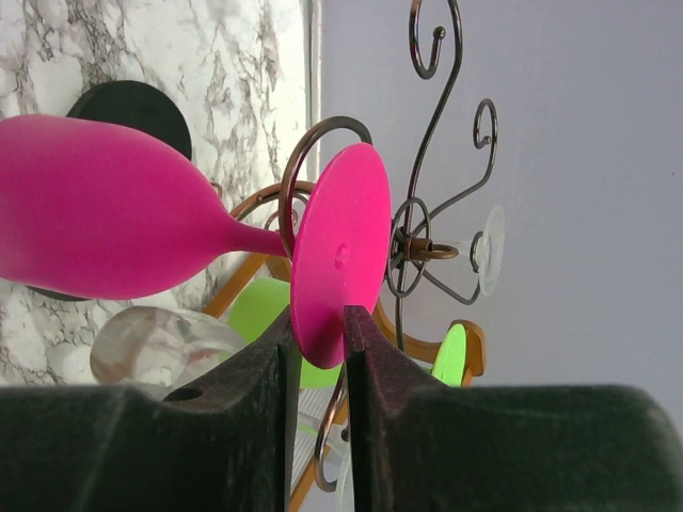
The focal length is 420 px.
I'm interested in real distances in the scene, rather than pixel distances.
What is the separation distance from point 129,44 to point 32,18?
0.263 ft

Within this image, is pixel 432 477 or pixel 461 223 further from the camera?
pixel 461 223

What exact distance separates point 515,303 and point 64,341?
1.769 feet

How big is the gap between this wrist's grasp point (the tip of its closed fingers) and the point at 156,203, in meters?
0.073

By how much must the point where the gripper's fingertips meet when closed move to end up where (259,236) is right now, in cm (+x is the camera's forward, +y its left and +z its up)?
(0.5, 2.4, 2.6)

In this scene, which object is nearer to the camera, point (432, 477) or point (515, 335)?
point (432, 477)

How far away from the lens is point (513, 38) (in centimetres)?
50.4

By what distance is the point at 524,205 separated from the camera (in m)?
0.546

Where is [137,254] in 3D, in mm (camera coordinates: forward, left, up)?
(156, 77, 1)

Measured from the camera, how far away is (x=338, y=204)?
0.417ft

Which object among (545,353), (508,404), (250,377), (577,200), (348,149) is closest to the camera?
(508,404)

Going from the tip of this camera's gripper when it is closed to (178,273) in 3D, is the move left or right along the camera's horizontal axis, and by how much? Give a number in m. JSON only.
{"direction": "left", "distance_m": 0.058}

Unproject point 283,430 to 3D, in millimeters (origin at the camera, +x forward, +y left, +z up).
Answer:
(93, 13, -38)

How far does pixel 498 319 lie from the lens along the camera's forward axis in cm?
60.3

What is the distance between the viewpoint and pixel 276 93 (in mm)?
578

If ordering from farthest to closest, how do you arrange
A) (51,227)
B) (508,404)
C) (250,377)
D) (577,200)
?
(577,200) → (51,227) → (250,377) → (508,404)

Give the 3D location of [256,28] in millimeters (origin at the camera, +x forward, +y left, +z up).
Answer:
(527, 110, 291)

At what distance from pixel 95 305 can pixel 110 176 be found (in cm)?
31.4

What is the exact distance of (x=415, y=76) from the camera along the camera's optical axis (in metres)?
0.579

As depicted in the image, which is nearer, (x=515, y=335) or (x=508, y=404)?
(x=508, y=404)

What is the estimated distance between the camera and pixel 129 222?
0.151 m

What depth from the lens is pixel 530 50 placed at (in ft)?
1.632

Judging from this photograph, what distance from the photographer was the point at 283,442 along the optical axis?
0.306 feet

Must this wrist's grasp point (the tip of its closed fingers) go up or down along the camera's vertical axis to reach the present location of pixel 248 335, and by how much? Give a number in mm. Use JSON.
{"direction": "down", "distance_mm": 39}

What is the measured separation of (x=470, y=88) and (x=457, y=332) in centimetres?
39.2

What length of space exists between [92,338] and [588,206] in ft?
1.880

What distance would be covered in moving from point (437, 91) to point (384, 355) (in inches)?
21.57
